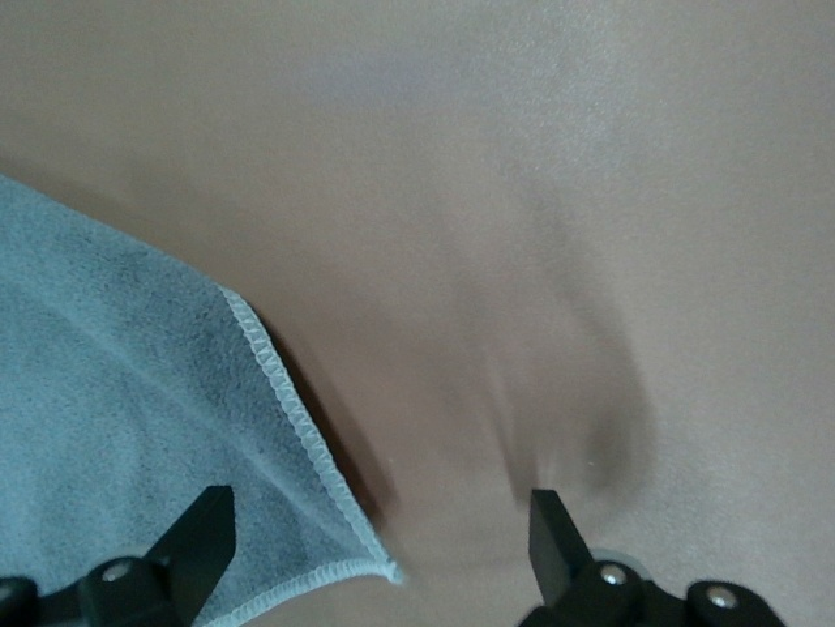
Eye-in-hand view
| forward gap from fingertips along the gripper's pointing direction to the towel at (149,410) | 28 millimeters |
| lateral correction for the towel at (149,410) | Left |
